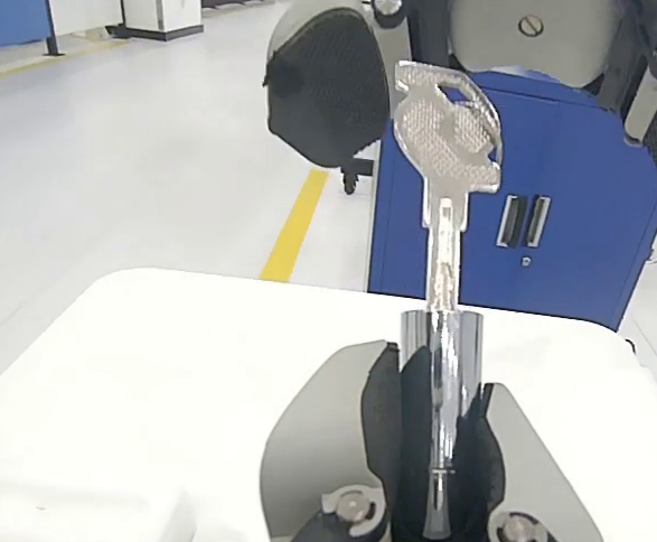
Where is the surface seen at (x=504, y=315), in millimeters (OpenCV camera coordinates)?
(206, 48, 622)

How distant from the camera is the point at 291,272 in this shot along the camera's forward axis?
2.043 meters

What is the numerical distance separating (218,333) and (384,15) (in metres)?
0.418

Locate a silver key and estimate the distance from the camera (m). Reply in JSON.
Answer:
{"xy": [449, 141], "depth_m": 0.128}

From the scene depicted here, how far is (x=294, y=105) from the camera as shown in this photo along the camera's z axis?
7.91 inches

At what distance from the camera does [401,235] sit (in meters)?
1.194

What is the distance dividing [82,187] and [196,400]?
2.418 meters

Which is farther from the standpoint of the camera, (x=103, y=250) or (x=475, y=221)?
(x=103, y=250)

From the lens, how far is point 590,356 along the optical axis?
54.9 centimetres

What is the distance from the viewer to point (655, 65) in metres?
0.158

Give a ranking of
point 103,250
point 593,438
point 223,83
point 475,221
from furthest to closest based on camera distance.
point 223,83, point 103,250, point 475,221, point 593,438

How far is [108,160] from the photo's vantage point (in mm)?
2997

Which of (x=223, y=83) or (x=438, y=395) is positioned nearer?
(x=438, y=395)

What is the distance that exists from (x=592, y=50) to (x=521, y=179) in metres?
0.982

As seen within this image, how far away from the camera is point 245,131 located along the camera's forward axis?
3686mm

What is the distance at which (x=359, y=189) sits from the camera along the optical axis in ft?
9.604

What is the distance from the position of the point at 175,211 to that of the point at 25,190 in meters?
0.640

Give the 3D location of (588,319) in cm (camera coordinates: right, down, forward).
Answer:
(62.5, 10.4, 122.9)
